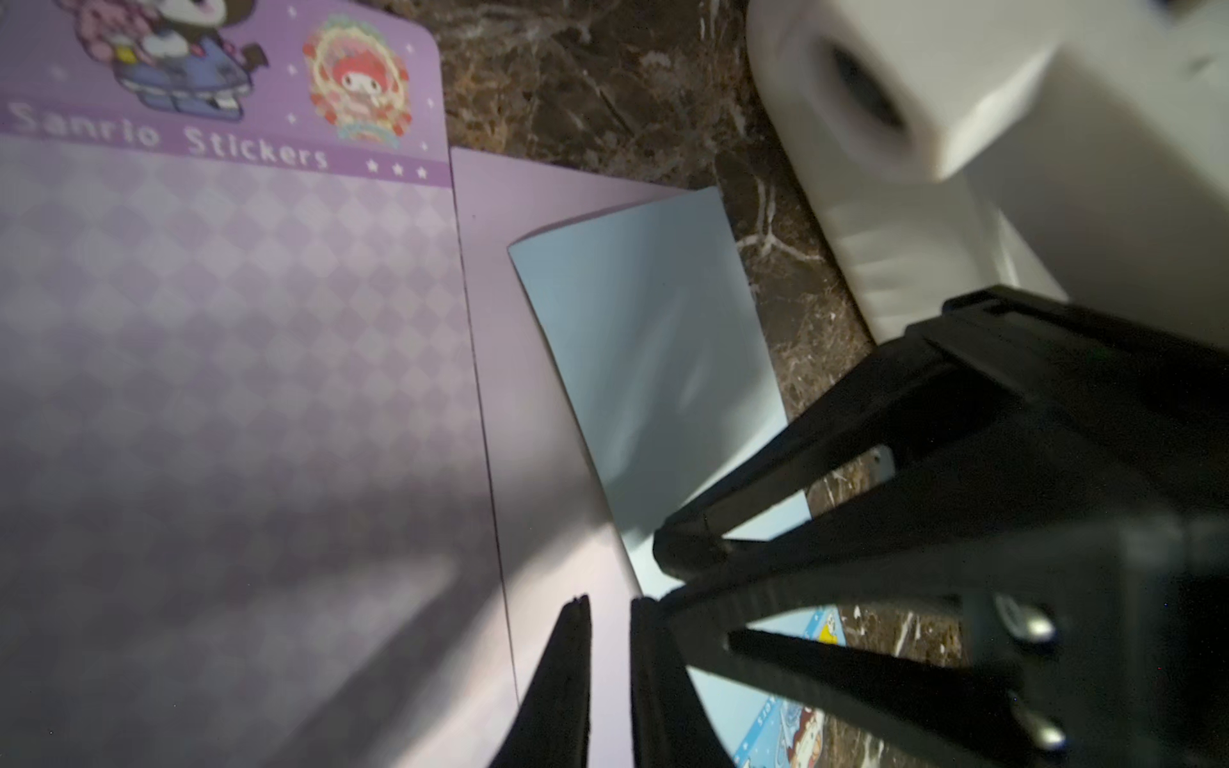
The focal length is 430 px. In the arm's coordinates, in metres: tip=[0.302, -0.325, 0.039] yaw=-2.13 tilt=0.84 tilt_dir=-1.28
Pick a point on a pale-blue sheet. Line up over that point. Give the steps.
Pale-blue sheet: pixel (652, 345)
Going straight down, the gripper lands at: (547, 583)
Offset right in the image ≈ 0.038 m
Offset up in the image ≈ 0.064 m
Image right, in the arm's axes = (cos(yaw), sin(yaw)) = (cos(-2.13), sin(-2.13)) = (-0.531, -0.848)
Image up, in the arm's axes = (-sin(yaw), cos(yaw)) = (0.848, -0.531)
Move = offset right × image right + offset up × image up = 0.038 × (-0.531, -0.848) + 0.064 × (0.848, -0.531) = (0.034, -0.066) m
New position = tip + move = (0.302, -0.325) + (0.034, -0.066) = (0.336, -0.391) m
Length of the move = √(0.034² + (-0.066)²) = 0.074 m
Lined up before the move (within 0.02 m)? 0.074 ≥ 0.02, so no
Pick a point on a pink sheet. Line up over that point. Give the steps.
Pink sheet: pixel (525, 399)
Going straight down, the gripper lands at: (547, 583)
Offset right in the image ≈ -0.008 m
Offset up in the image ≈ 0.046 m
Image right, in the arm's axes = (cos(yaw), sin(yaw)) = (cos(-2.13), sin(-2.13)) = (-0.531, -0.848)
Image up, in the arm's axes = (-sin(yaw), cos(yaw)) = (0.848, -0.531)
Move = offset right × image right + offset up × image up = -0.008 × (-0.531, -0.848) + 0.046 × (0.848, -0.531) = (0.043, -0.018) m
New position = tip + move = (0.302, -0.325) + (0.043, -0.018) = (0.345, -0.343) m
Length of the move = √(0.043² + (-0.018)²) = 0.047 m
Lined up before the move (within 0.02 m)? 0.047 ≥ 0.02, so no
